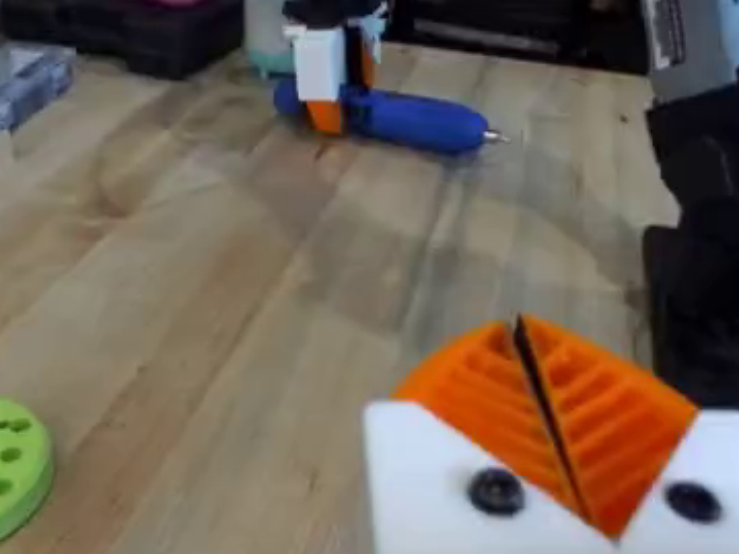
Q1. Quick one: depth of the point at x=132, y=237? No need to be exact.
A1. Around 54 cm.

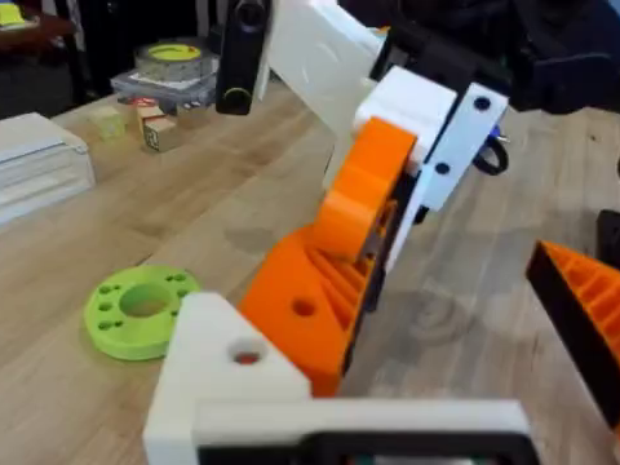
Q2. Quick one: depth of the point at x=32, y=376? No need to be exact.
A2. Around 32 cm.

